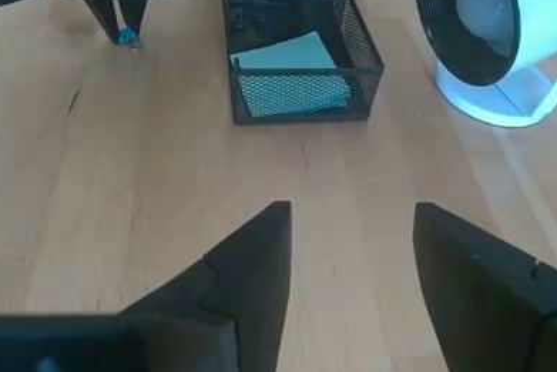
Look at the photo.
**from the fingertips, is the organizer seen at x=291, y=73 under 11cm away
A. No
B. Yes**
A

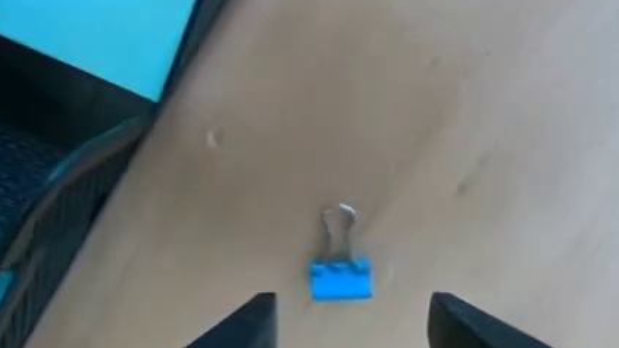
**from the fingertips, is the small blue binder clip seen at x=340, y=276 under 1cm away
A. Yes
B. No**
B

